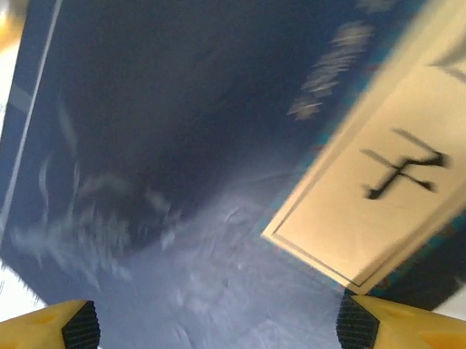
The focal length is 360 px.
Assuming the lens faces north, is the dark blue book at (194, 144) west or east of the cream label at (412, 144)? west
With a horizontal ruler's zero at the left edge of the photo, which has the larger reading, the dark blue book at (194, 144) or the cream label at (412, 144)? the cream label
